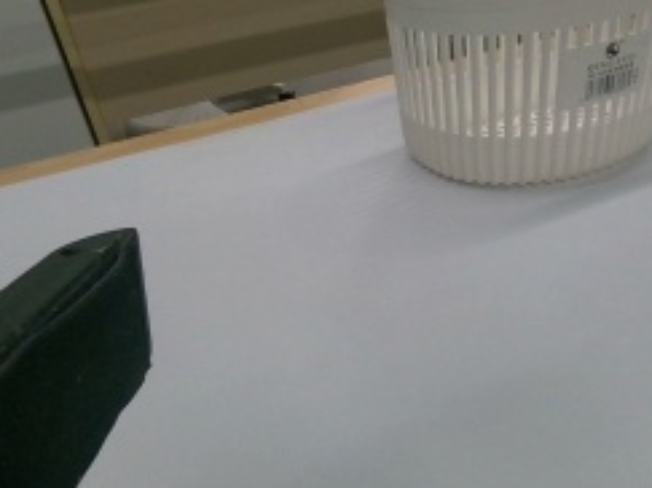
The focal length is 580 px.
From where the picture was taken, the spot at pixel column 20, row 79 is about 50.1 in away.
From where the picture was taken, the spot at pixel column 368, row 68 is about 61.3 in away.
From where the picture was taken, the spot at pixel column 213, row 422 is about 8.0 in away.
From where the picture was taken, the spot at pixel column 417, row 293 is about 9.6 in away.
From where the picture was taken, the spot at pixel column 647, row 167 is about 11.9 in away.
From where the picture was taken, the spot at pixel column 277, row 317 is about 9.6 in away.
